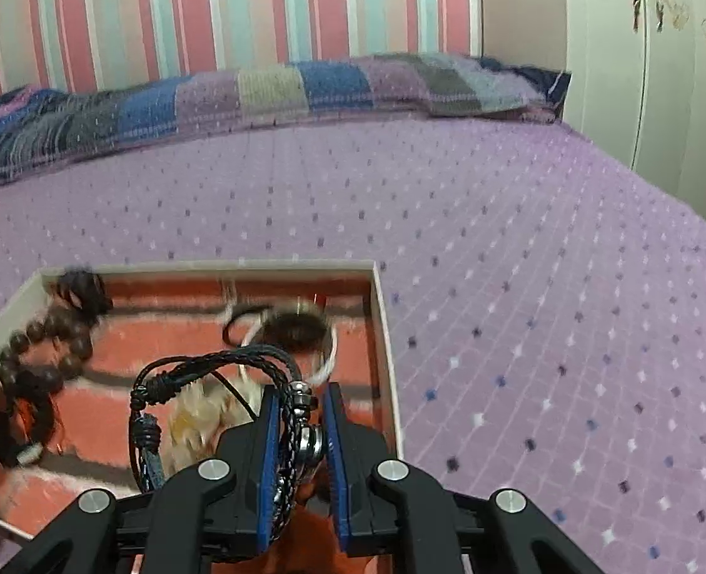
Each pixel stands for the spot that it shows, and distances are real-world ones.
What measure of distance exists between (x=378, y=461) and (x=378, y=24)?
65.69 inches

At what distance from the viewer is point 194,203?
0.49 meters

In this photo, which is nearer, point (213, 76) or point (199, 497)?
point (199, 497)

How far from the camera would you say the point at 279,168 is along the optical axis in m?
0.61

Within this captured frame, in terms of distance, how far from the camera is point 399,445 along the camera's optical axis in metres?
0.18

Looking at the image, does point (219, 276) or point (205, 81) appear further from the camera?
point (205, 81)

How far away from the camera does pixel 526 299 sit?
32.5 centimetres

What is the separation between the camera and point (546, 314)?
30.9 centimetres

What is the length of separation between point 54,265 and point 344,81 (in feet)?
2.67

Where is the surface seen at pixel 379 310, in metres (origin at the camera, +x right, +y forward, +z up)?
(0.019, 0.268, -0.016)

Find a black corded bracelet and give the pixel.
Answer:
(203, 378)

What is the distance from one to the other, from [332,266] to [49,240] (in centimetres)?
43.4

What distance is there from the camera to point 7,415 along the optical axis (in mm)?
176

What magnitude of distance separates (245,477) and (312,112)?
3.094ft

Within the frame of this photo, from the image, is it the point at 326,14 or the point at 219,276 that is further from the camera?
the point at 326,14

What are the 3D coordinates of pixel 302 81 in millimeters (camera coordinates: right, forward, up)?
(-111, 885, 527)

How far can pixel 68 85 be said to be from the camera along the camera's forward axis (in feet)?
3.85

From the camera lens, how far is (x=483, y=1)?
127.2 centimetres
